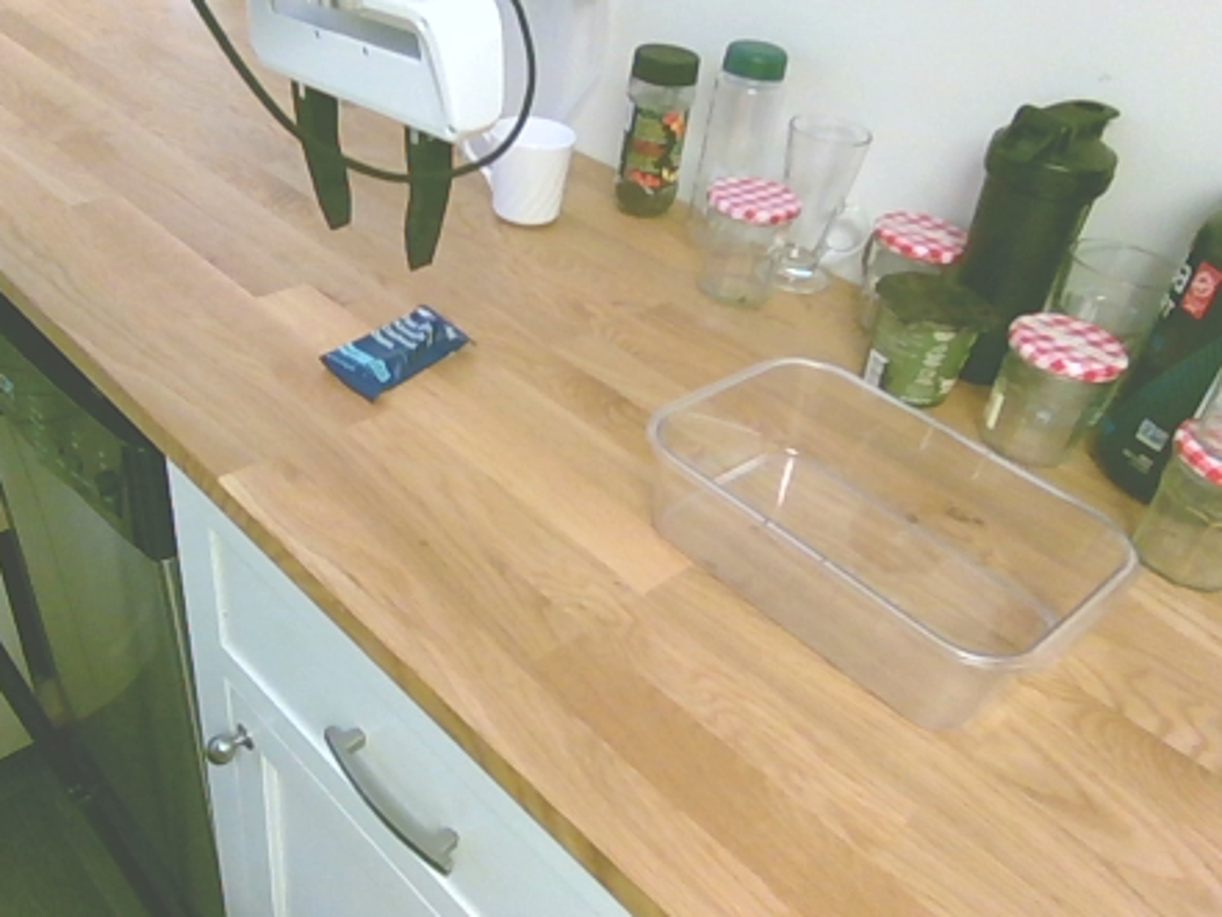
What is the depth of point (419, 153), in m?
0.640
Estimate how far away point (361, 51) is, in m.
0.628
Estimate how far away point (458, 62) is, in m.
0.581
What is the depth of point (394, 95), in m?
0.623
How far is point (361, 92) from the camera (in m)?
0.644
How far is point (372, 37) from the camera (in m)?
0.620
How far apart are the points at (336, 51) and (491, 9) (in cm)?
10.9
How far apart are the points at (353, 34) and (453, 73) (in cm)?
9.0
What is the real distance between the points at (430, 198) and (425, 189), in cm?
0.9
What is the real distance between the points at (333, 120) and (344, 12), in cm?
8.9
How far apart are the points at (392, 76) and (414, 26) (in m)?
0.038
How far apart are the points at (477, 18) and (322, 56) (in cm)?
12.2
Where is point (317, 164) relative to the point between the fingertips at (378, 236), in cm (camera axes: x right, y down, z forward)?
-4.0, -4.7, -0.4
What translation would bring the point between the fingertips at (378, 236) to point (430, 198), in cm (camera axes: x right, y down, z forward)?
4.1, -1.1, -5.7
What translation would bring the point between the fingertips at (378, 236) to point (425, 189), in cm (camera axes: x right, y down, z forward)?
3.8, -1.4, -6.5
